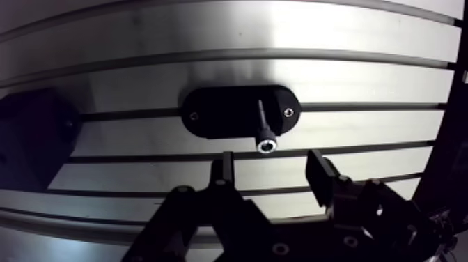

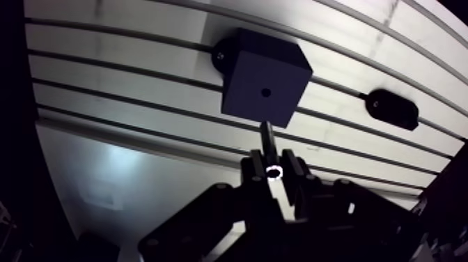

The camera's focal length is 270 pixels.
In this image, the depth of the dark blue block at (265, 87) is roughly 25.8 cm.
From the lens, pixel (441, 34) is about 25.9 cm away.
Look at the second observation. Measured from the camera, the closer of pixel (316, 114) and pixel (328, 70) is pixel (328, 70).
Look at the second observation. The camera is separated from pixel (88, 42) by 30.0 cm.
